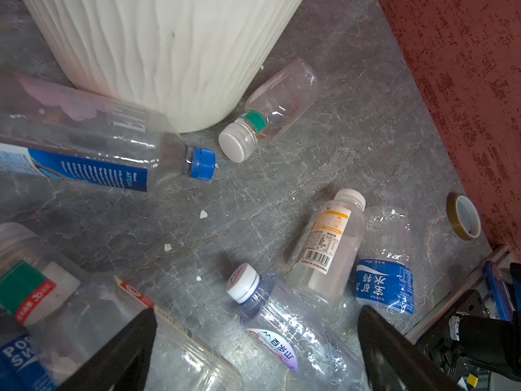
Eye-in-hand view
If the yellow-labelled bottle at pixel (x=325, y=243) is ranked as more distant from the camera than the blue-capped bottle at pixel (x=82, y=149), is that ranking correct or wrong?
Answer: correct
If a tool must reach the yellow-labelled bottle at pixel (x=325, y=243) from the side facing the blue-capped bottle at pixel (x=82, y=149), is that right or left, from the camera's view?
Answer: left
If a flashlight at the yellow-labelled bottle at pixel (x=325, y=243) were aimed straight at the blue-capped bottle at pixel (x=82, y=149), which way across the photo would its beam point, left or right?
Answer: left
